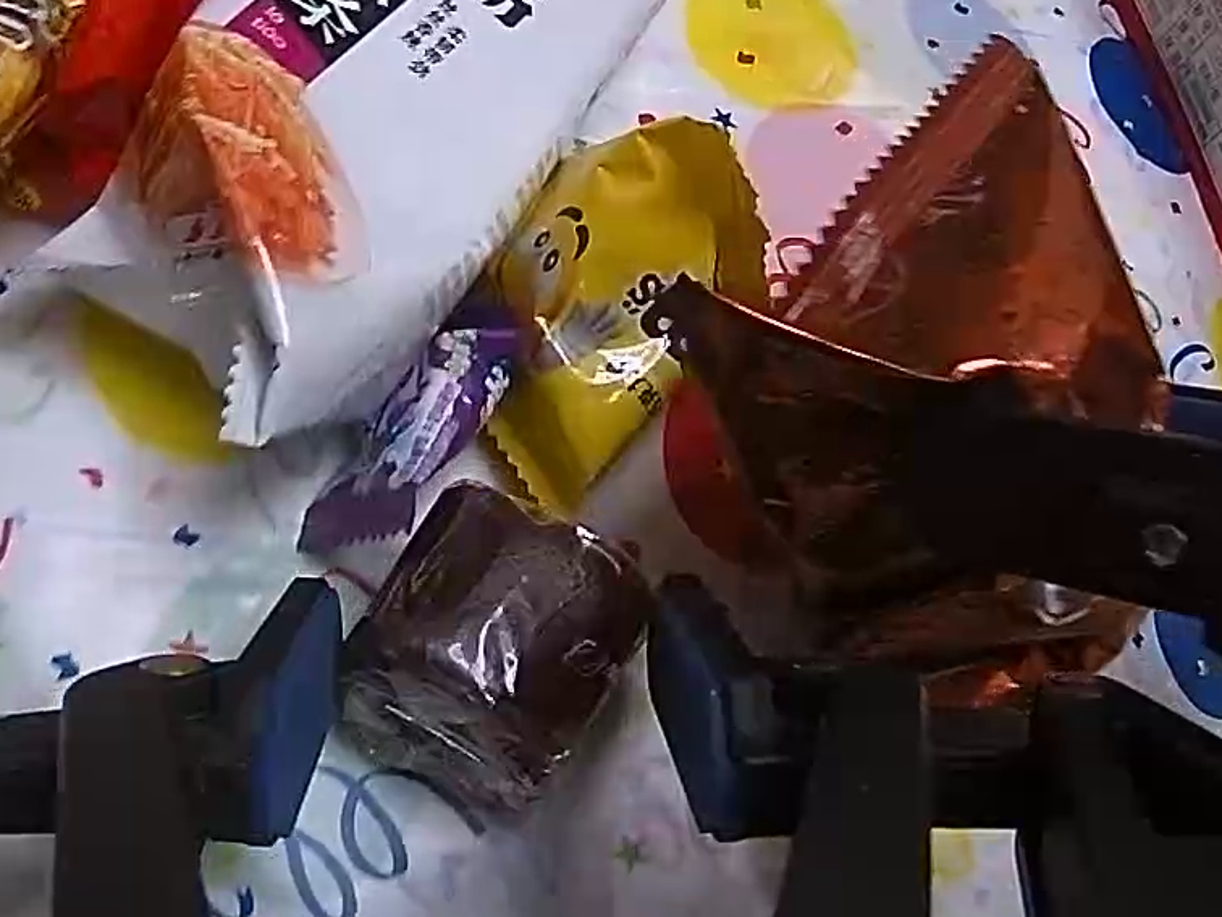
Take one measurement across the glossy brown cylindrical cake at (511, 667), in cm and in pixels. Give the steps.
True size ≈ 3.0 cm
Endpoints: (384, 585), (593, 720)
Size in the image = √((593 - 384)² + (720 - 585)²) = 249 px
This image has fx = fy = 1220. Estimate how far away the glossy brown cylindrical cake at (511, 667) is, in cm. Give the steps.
Distance = focal length · true size / size in the image = 1220 · 3.0 / 249 = 14.7 cm
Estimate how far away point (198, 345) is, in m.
0.164
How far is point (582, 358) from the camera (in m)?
0.176
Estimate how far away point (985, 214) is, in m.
0.154
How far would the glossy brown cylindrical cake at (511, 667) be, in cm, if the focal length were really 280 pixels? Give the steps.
Distance = focal length · true size / size in the image = 280 · 3.0 / 249 = 3.4 cm
